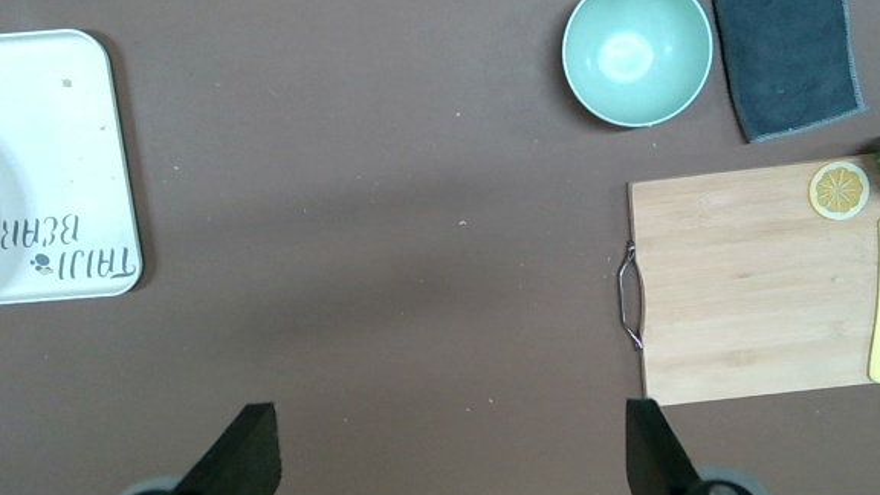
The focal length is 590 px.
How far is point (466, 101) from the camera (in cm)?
57.7
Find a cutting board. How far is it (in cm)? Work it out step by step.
Position in the image: (758, 284)
Opposite edges: (790, 165), (812, 388)
Apparent size = sqrt((812 - 790)^2 + (388 - 165)^2) = 224 px
Actual size: about 23.7 cm
Distance = focal length * actual size / apparent size = 590 * 23.7 / 224 = 62.4 cm
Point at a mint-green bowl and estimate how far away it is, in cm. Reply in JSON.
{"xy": [636, 35], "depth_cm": 55.9}
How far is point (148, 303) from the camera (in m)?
0.606
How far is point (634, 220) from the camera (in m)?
0.589
